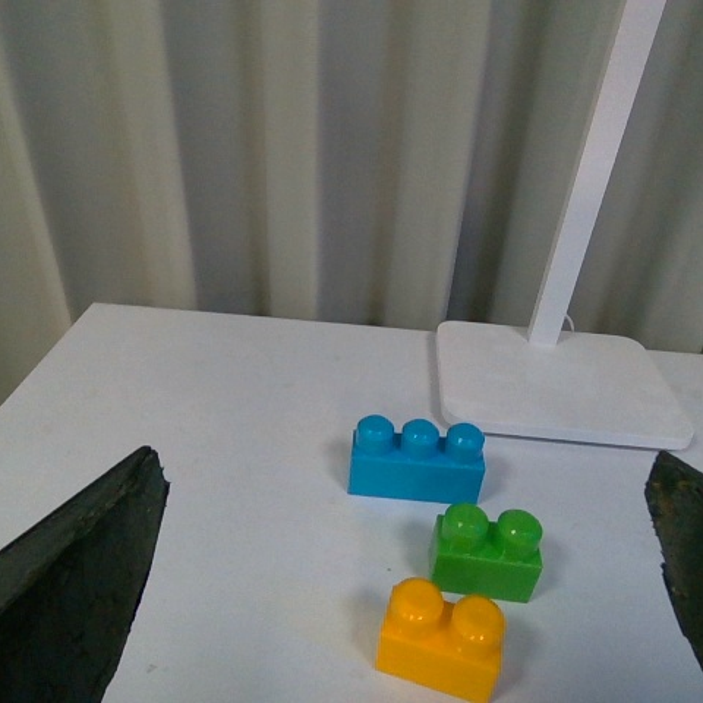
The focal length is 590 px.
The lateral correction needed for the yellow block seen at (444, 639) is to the right.
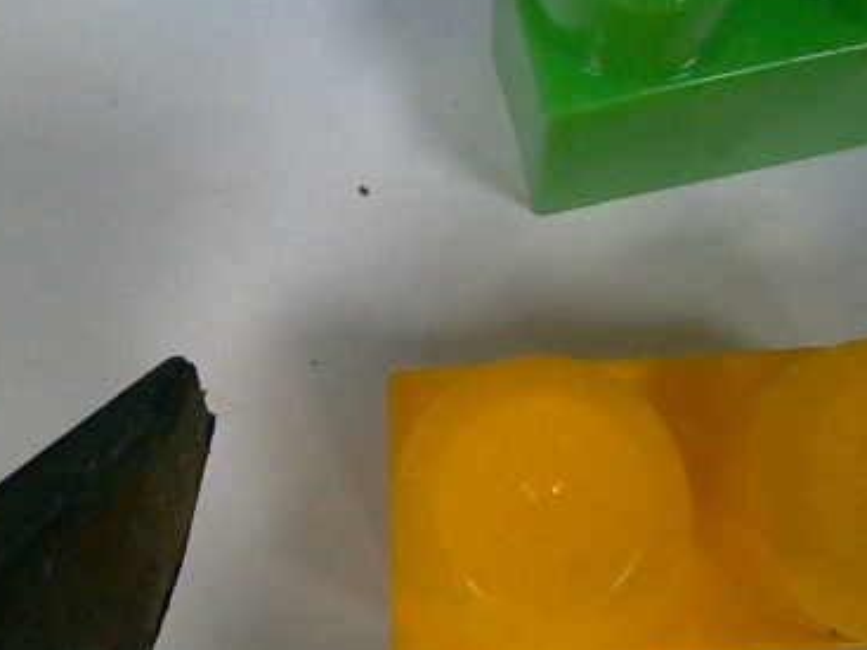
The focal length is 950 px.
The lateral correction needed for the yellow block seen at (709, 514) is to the right.
